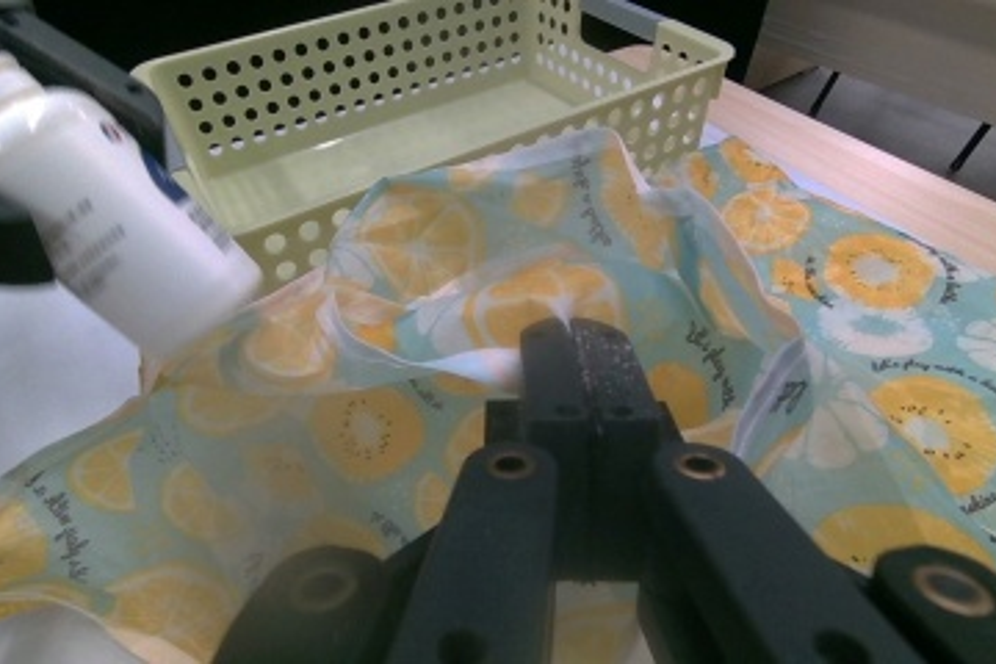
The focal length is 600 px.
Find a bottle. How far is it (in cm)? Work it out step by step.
Location: (89, 231)
Edge pixels: (27, 211), (118, 122)
Size in the image = sqrt((118 - 27)^2 + (211 - 122)^2) = 127 px
Real size: about 2.4 cm
Depth = focal length * real size / size in the image = 600 * 2.4 / 127 = 11.3 cm
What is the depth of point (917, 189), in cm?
40.0
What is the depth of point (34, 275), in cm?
11.6
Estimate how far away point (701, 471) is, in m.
0.071
